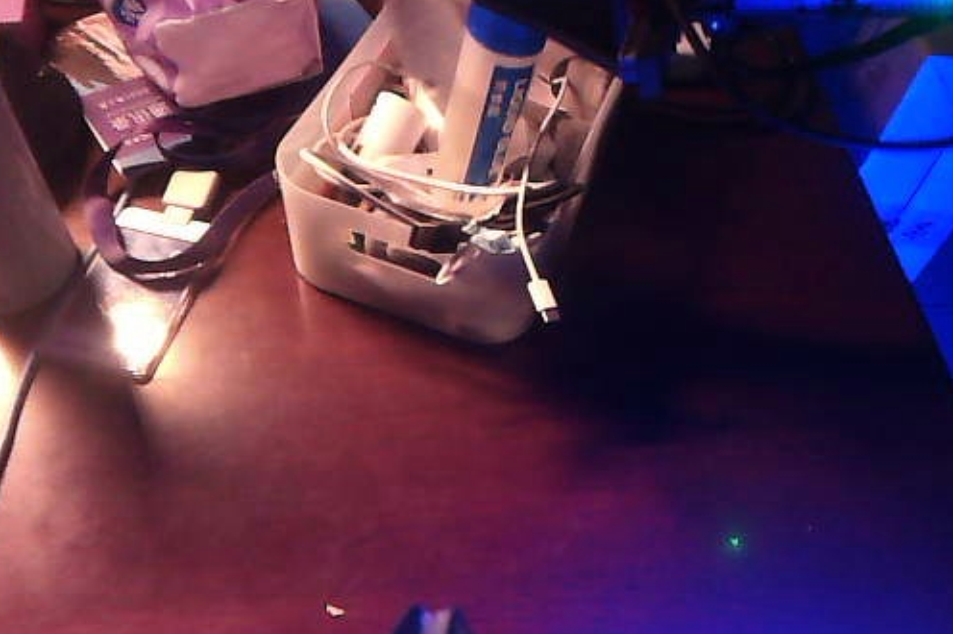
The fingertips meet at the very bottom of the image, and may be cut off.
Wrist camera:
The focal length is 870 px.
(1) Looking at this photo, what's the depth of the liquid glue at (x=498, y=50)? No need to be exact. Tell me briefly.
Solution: I'd estimate 390mm.
